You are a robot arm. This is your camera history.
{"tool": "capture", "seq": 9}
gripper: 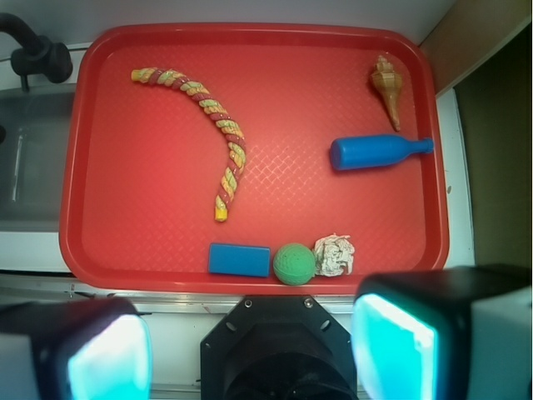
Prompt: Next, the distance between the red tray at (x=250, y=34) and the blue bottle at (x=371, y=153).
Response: 7.6 inches.

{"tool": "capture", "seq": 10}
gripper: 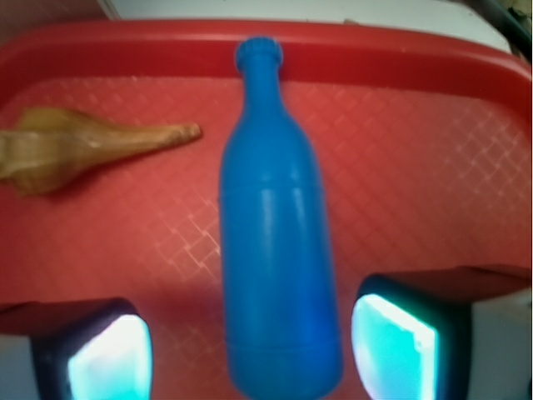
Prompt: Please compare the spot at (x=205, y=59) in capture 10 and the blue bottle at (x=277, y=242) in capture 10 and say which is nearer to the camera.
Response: The blue bottle at (x=277, y=242) in capture 10.

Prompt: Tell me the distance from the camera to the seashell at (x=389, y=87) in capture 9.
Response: 11.7 inches.

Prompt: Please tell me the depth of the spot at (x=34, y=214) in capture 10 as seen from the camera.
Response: 4.3 inches.

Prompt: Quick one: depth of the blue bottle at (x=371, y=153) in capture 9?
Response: 11.2 inches.

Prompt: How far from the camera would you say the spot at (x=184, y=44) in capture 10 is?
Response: 4.2 inches.

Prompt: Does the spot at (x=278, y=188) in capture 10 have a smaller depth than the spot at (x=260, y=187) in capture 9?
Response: Yes.

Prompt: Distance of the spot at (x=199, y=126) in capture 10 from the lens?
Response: 4.5 inches.

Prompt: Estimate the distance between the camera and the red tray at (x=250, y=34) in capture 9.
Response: 12.3 inches.

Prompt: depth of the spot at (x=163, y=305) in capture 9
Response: 11.1 inches.

